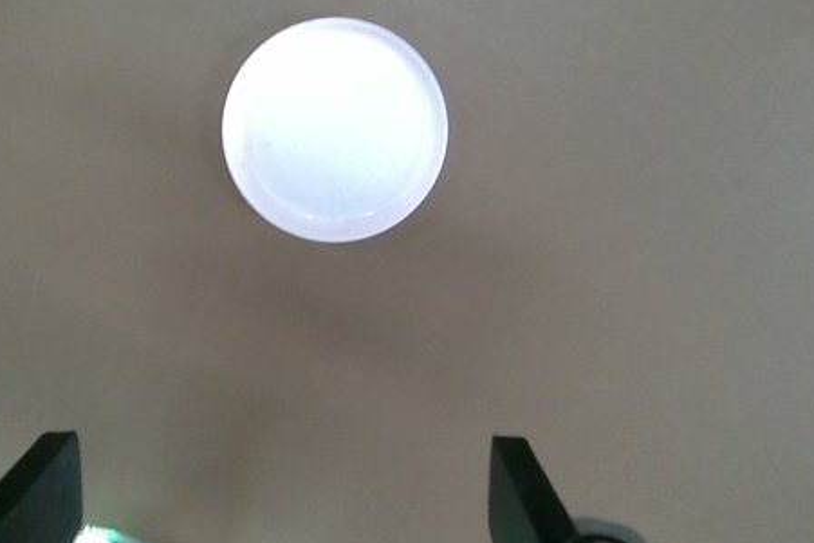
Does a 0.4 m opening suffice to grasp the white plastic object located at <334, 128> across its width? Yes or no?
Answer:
Yes.
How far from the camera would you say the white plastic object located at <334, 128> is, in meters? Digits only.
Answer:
0.584
